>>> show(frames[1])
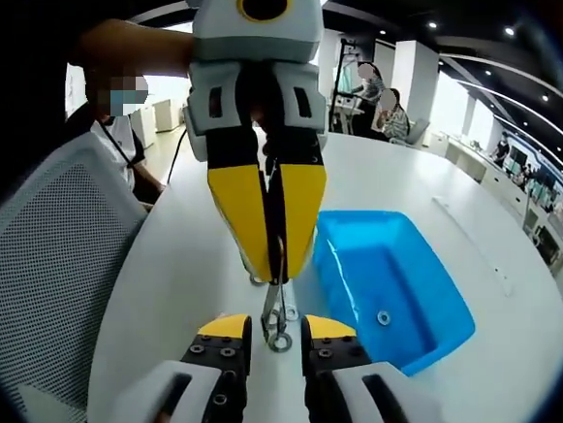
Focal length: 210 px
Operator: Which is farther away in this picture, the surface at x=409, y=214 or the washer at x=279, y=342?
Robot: That's the surface at x=409, y=214.
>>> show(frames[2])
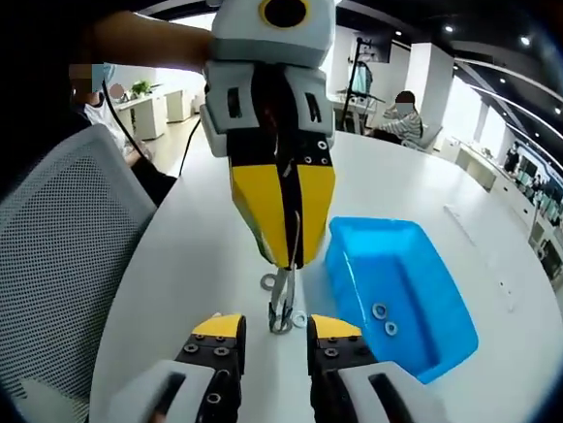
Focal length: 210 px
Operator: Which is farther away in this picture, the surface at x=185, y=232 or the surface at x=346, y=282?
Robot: That's the surface at x=185, y=232.
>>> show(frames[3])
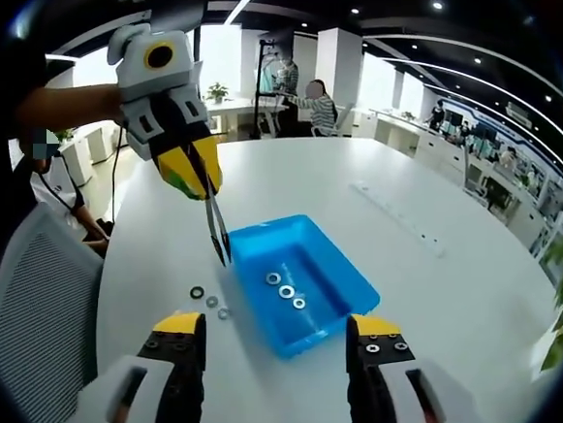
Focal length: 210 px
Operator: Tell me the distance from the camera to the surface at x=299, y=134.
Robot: Maybe 2.211 m.
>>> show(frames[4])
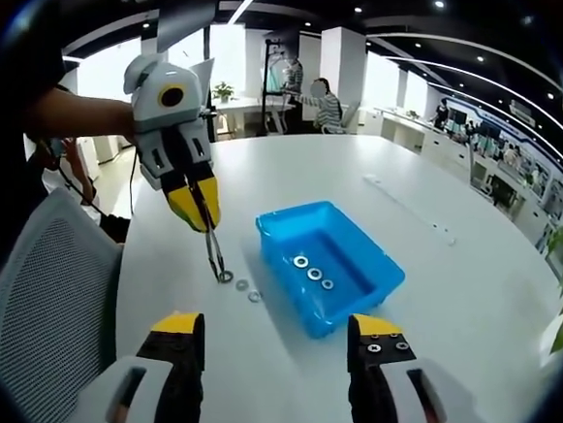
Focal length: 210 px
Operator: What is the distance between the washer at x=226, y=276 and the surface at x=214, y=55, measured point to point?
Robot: Around 4.169 m.
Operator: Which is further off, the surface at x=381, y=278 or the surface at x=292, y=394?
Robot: That would be the surface at x=381, y=278.
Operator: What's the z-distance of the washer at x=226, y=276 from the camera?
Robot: 0.247 m from the camera.
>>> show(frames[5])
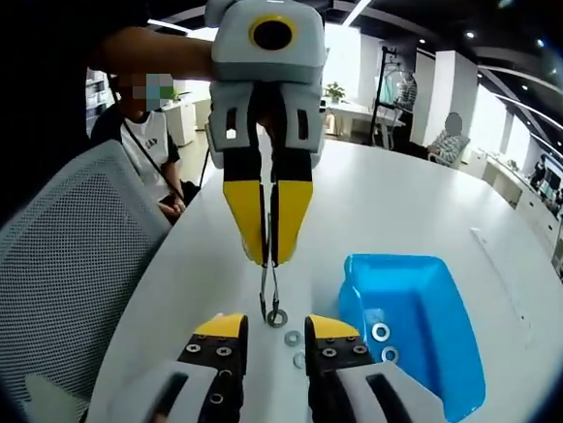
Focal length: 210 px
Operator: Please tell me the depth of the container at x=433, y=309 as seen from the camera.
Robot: Looks like 0.155 m.
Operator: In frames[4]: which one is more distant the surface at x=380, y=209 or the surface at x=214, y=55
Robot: The surface at x=214, y=55 is farther.
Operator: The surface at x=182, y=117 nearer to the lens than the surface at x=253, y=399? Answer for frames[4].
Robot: no
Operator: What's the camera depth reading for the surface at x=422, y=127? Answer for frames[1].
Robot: The camera is 1.676 m from the surface at x=422, y=127.
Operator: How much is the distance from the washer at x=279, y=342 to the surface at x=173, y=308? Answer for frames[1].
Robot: They're about 0.100 m apart.
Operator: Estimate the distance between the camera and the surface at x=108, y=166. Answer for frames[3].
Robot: About 2.518 m from the camera.
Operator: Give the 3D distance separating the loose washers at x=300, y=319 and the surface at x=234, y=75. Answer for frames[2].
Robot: Close to 0.193 m.
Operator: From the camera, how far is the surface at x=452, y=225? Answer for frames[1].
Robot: Roughly 0.306 m.
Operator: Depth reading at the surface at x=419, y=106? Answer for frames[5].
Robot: Its depth is about 2.967 m.
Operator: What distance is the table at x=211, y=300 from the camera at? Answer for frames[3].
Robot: Its depth is about 0.225 m.
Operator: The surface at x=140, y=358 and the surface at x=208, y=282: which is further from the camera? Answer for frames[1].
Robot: The surface at x=208, y=282, I'd say.
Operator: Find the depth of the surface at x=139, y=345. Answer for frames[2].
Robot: I'd estimate 0.114 m.
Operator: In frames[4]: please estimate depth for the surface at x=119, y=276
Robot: 0.219 m or so.
